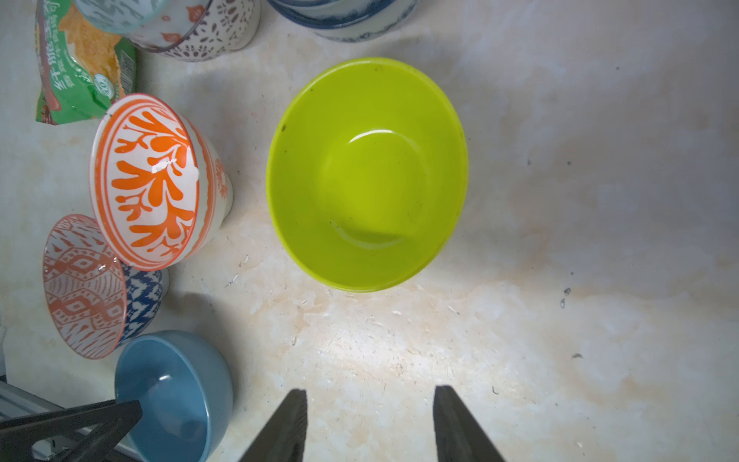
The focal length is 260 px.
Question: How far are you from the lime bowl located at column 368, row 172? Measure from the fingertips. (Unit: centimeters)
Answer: 12.0

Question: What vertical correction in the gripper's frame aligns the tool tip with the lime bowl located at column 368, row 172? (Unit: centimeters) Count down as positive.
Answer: -4.8

